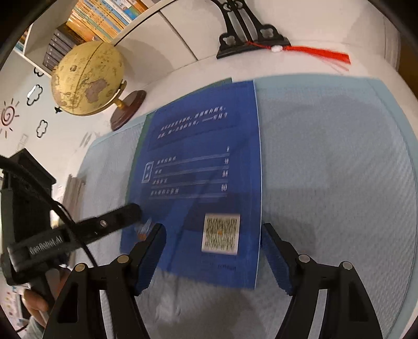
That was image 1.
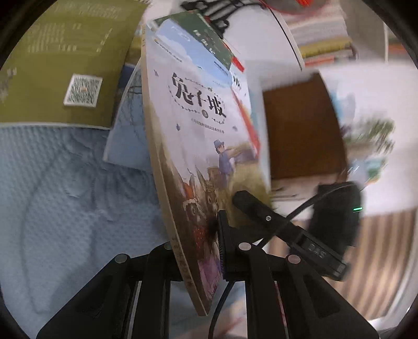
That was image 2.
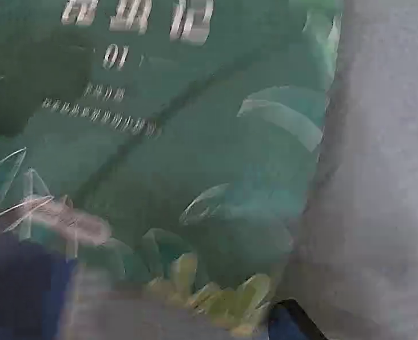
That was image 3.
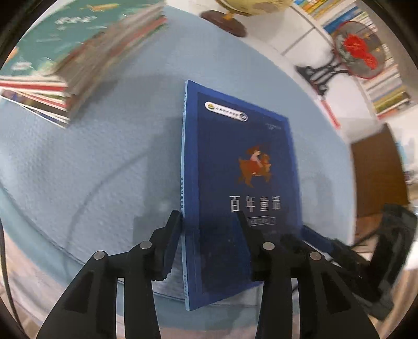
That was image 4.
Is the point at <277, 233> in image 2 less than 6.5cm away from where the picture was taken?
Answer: no
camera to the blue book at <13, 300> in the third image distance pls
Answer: around 13.6cm
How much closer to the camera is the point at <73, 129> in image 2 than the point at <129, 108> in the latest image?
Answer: 3.5cm
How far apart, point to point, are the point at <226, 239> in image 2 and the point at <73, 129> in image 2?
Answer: around 14.2cm
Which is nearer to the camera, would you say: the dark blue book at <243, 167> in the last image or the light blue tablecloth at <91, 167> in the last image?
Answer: the light blue tablecloth
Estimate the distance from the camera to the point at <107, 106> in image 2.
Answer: around 11.1cm
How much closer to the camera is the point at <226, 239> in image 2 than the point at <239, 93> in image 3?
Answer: 3.4cm
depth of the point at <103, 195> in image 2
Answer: around 11.3cm
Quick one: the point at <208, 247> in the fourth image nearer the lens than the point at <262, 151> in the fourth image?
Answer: yes
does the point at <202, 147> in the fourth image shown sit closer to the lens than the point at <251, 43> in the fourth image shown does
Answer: yes
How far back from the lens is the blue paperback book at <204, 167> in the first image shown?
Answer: around 15.5cm
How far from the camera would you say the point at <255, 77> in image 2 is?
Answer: around 47.4cm
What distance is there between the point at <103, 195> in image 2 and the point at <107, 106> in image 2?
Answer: around 7.7cm
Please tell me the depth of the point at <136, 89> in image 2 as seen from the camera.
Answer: around 13.4cm
